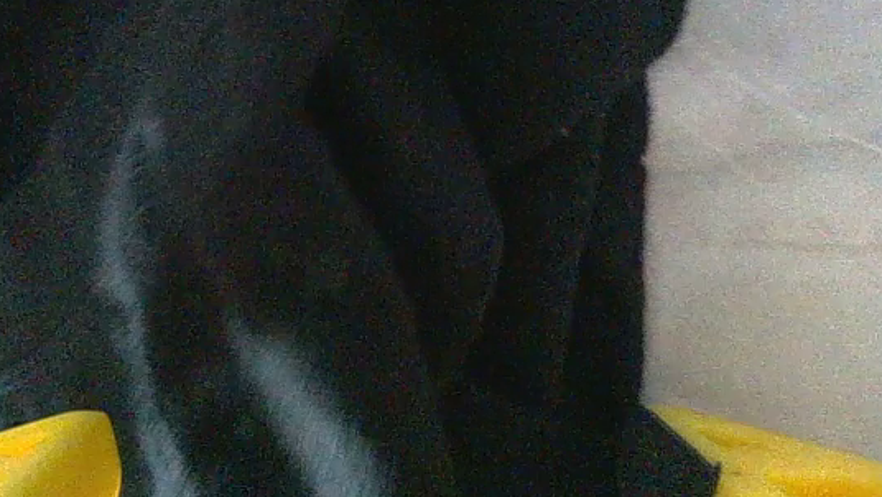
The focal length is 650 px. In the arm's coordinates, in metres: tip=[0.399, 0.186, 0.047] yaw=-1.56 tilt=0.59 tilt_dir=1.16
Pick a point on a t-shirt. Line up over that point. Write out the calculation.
T-shirt: at (333, 132)
Going straight down, the gripper lands at: (368, 443)
Gap right in the picture ≈ -0.006 m
Gap up in the picture ≈ 0.044 m
Picture right, in the arm's axes = (cos(yaw), sin(yaw)) = (cos(-1.56), sin(-1.56)) = (0.011, -1.000)
Picture up, in the arm's axes = (-sin(yaw), cos(yaw)) = (1.000, 0.011)
Move = gap right × picture right + gap up × picture up = -0.006 × (0.011, -1.000) + 0.044 × (1.000, 0.011) = (0.044, 0.006) m
New position = tip + move = (0.399, 0.186) + (0.044, 0.006) = (0.443, 0.192) m
Distance to move = √(0.044² + 0.006²) = 0.044 m
Lined up before the move (within 0.02 m)? 0.044 ≥ 0.02, so no
